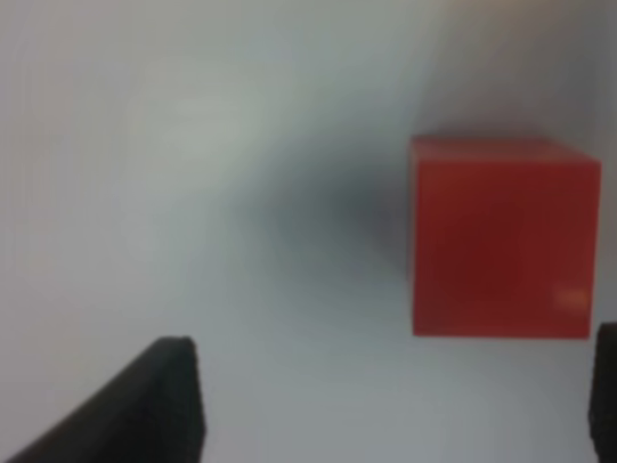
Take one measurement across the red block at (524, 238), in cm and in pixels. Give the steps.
Real span ≈ 3.8 cm
Edge pixels: (416, 236), (597, 240)
Span in pixels = √((597 - 416)² + (240 - 236)²) = 181 px
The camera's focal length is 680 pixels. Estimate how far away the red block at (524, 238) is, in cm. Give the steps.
Distance = focal length × real span / span in pixels = 680 × 3.8 / 181 = 14.3 cm
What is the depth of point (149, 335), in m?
0.188
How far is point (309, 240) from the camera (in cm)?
18.3
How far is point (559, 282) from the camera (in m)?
0.144
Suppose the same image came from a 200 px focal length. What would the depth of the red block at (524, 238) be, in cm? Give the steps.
Distance = focal length × real span / span in pixels = 200 × 3.8 / 181 = 4.2 cm
